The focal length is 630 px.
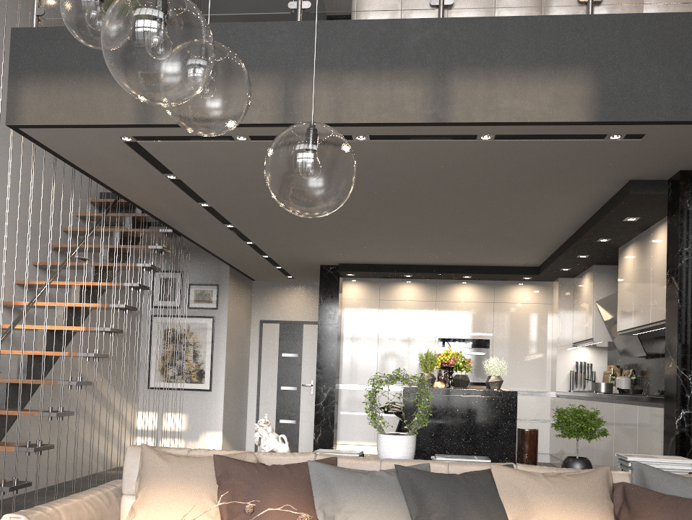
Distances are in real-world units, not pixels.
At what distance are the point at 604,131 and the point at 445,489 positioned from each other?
2283 millimetres

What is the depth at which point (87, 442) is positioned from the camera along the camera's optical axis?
275 inches

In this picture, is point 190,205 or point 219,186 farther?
point 190,205

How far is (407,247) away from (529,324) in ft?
7.28

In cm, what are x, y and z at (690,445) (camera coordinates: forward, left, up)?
(393, -222, -119)

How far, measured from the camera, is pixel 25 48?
407 cm

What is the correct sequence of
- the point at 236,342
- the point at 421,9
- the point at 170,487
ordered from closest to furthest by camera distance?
the point at 170,487
the point at 421,9
the point at 236,342

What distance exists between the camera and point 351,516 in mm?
2536

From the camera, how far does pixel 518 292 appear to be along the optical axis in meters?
8.13

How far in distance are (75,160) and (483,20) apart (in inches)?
112

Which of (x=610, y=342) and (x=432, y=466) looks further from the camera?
(x=610, y=342)

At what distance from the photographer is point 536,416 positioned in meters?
7.80

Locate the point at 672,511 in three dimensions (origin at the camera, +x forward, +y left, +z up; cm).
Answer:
(237, -129, -99)

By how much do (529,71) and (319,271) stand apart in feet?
17.3

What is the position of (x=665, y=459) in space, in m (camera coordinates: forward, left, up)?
(3.05, -1.60, -0.99)

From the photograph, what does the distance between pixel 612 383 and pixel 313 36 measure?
15.1 ft

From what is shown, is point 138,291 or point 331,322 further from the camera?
point 331,322

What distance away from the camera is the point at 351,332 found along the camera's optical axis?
8266 millimetres

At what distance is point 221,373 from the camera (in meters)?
8.22

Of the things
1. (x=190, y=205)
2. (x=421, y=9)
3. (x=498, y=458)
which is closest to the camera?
(x=421, y=9)

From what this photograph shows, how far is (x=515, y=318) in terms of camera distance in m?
8.07

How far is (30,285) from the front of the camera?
5.93 m

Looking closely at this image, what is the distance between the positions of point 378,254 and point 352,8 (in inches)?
146
